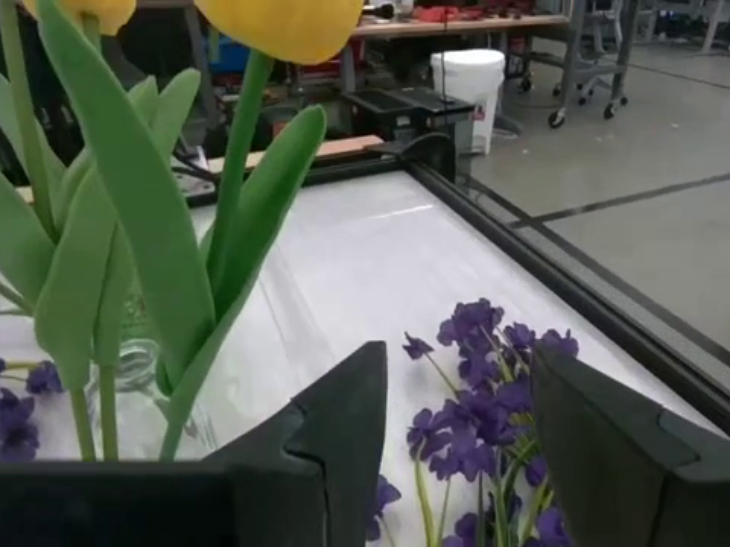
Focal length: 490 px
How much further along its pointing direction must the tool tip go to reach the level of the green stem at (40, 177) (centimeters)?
approximately 5.1 centimeters
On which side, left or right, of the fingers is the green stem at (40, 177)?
left
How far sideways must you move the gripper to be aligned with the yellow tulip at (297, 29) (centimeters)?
left by 3.2 centimeters
